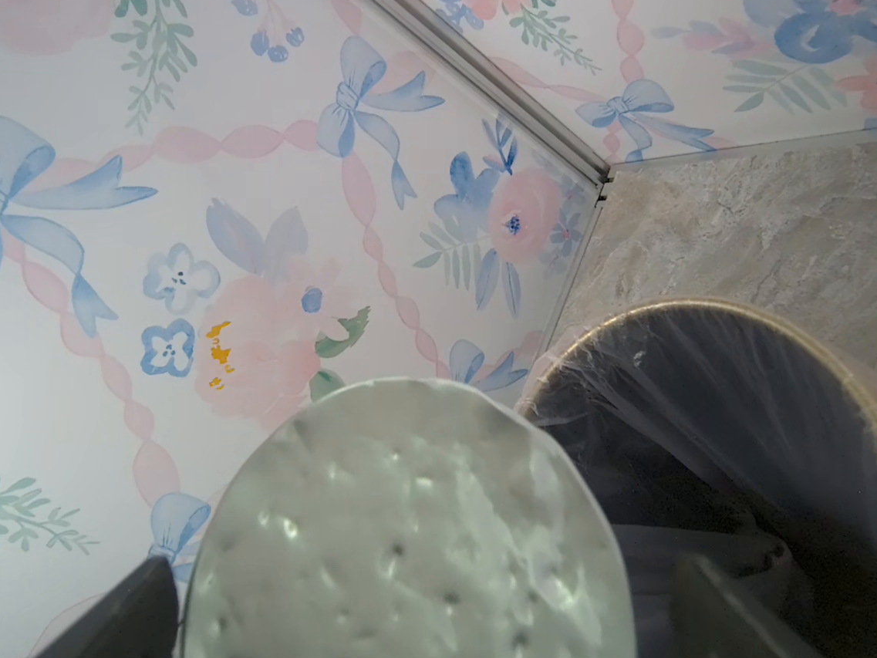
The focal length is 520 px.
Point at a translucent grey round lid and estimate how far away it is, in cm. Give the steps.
Pixel: (409, 607)
Edges: (195, 566), (622, 566)
Size in pixels = 622 - 195 = 427 px
Physical size ~ 7.8 cm
Depth = focal length * physical size / size in pixels = 520 * 7.8 / 427 = 9.5 cm
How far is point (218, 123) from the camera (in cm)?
58.0
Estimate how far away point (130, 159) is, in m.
0.539
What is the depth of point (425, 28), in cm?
67.0
